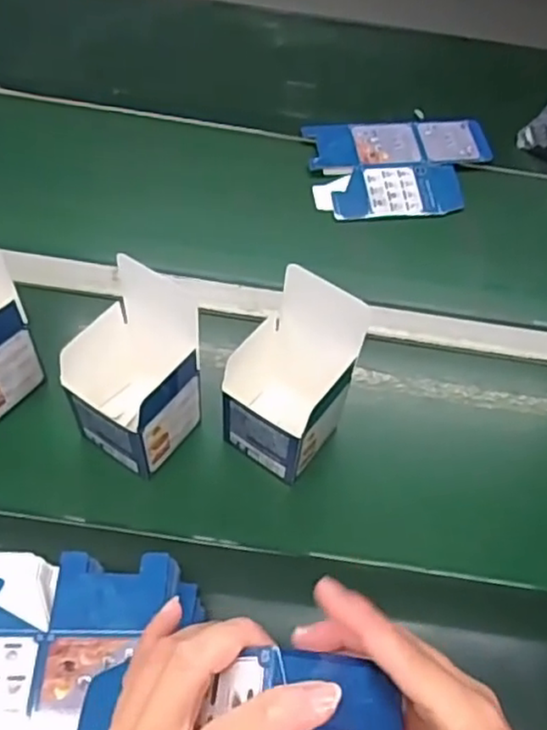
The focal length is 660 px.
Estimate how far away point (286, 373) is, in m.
0.53
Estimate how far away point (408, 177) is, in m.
0.83
